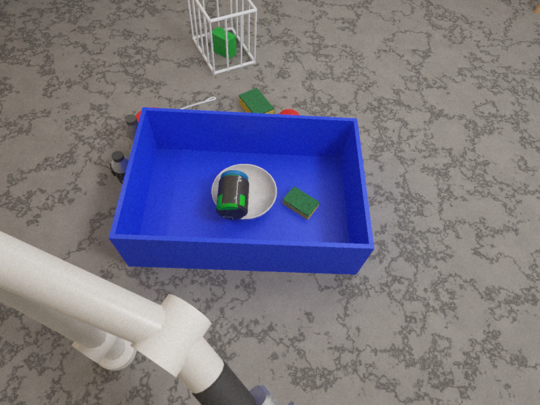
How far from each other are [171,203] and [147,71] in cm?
57.0

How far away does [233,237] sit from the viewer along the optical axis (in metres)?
1.06

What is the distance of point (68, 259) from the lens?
3.294 feet

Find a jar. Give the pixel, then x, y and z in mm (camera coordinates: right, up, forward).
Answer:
[233, 195], at (-93, 18, 973)

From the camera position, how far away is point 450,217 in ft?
3.72

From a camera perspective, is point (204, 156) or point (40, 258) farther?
point (204, 156)

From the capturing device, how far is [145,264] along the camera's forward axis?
38.89 inches

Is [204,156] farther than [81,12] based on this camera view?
No

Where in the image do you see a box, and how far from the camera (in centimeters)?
(221,42), 139.2 centimeters

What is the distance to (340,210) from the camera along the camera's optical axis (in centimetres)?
112.3

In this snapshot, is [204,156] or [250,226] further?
[204,156]

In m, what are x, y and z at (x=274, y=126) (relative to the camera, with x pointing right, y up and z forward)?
(0.013, 0.218, 1.104)

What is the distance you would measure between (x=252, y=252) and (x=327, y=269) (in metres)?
0.22

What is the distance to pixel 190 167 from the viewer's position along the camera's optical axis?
117.2 cm

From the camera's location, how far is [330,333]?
0.94 metres

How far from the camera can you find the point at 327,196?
3.753 feet

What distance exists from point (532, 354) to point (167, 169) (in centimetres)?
108.9

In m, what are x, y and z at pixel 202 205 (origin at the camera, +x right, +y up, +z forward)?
(-0.195, -0.009, 1.105)

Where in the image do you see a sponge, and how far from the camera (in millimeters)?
[255, 102], 1273 millimeters

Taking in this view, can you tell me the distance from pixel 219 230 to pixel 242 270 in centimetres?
13.3
